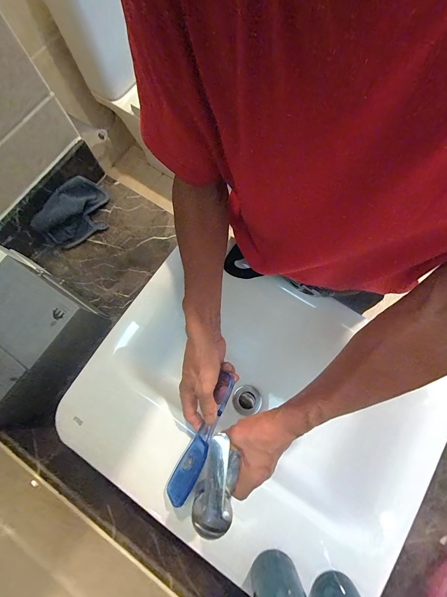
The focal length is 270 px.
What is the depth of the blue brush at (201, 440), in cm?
37.7
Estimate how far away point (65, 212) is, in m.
0.574
